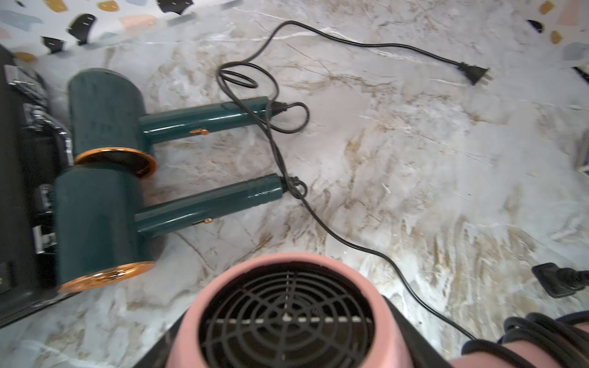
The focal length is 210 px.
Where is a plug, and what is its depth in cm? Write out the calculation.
Pixel: (473, 72)
Endpoints: (461, 72), (492, 79)
Size in the image = √((492 − 461)² + (79 − 72)²) = 32 px
True size ≈ 6.1 cm
Depth = focal length × true size ÷ size in the image = 210 × 6.1 ÷ 32 = 40.0 cm
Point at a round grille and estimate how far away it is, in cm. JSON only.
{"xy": [289, 316], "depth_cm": 7.0}
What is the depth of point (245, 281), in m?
0.079
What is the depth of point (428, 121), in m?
0.344
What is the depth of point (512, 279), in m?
0.286
